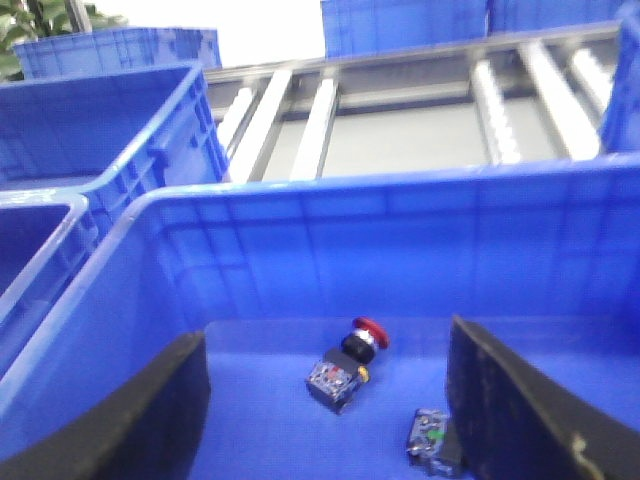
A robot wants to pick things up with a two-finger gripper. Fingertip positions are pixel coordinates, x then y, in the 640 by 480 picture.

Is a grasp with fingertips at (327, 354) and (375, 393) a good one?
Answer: Yes

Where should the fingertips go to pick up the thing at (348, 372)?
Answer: [[311, 360], [382, 397]]

